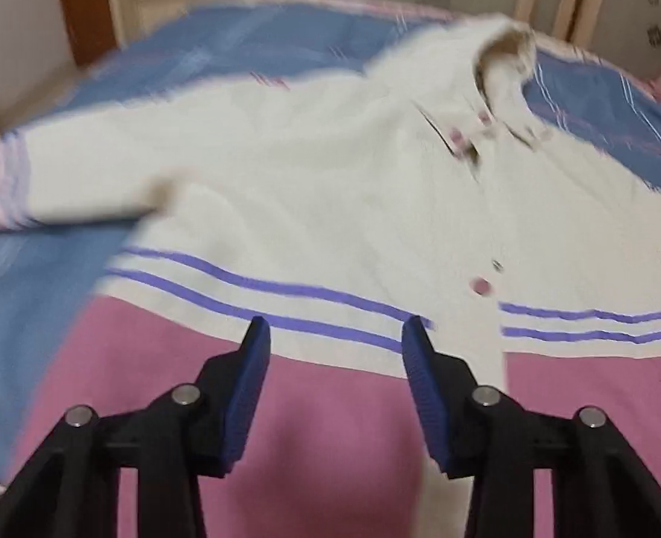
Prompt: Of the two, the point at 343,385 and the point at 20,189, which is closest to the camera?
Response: the point at 343,385

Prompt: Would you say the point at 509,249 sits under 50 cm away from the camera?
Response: yes

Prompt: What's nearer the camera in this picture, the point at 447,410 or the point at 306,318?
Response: the point at 447,410

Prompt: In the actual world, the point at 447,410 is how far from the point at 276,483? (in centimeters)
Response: about 14.1 cm

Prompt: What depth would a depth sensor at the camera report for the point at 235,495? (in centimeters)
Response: about 16.9 cm

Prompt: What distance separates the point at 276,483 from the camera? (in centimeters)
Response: about 17.6 cm

